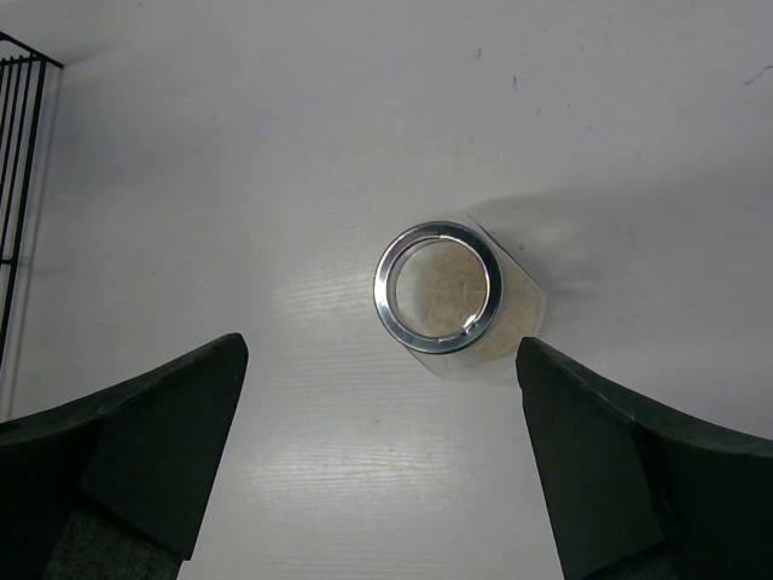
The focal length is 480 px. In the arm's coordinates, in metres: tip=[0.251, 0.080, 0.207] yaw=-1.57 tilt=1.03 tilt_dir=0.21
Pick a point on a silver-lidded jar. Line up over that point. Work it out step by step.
Silver-lidded jar: at (454, 299)
Going straight down, the gripper lands at: (450, 346)
Offset right in the picture ≈ 0.003 m
Offset up in the picture ≈ 0.024 m
Picture right, in the arm's axes = (cos(yaw), sin(yaw)) = (cos(-1.57), sin(-1.57)) = (0.001, -1.000)
Picture up, in the arm's axes = (-sin(yaw), cos(yaw)) = (1.000, 0.001)
Move = offset right × picture right + offset up × picture up = 0.003 × (0.001, -1.000) + 0.024 × (1.000, 0.001) = (0.024, -0.003) m
Goal = tip + move = (0.251, 0.080) + (0.024, -0.003) = (0.275, 0.077) m
Length of the move = √(0.024² + (-0.003)²) = 0.024 m
Lined up already (within 0.02 m)? 0.024 ≥ 0.02, so no
